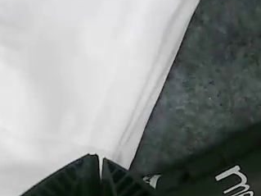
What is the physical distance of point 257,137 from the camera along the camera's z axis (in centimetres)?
18.7

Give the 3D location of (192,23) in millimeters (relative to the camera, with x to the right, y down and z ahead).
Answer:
(29, -35, 174)

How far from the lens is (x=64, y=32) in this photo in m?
0.174

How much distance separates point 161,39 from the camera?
0.173 metres

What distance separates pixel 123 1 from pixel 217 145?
0.089m

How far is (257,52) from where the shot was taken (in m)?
0.180

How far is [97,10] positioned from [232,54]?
0.223ft

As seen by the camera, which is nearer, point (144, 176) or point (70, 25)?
point (70, 25)

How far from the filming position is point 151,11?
0.168 metres

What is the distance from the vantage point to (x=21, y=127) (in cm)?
19.2

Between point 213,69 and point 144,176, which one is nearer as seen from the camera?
point 213,69

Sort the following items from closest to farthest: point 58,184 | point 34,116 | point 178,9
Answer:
point 58,184 < point 178,9 < point 34,116

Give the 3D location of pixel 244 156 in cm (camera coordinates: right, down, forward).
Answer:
(5.5, 2.8, 17.9)

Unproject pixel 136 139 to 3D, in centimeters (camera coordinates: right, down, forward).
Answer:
(0.3, 2.1, 19.2)

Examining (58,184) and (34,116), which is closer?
(58,184)

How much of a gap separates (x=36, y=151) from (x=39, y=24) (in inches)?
2.67

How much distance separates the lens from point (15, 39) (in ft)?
0.573

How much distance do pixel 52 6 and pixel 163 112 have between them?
0.075 m

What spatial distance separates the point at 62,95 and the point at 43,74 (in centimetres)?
1.4

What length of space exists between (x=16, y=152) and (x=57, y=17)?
76 mm

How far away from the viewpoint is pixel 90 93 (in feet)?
0.605

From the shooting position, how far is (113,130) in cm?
18.9

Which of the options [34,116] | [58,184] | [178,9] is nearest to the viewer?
[58,184]
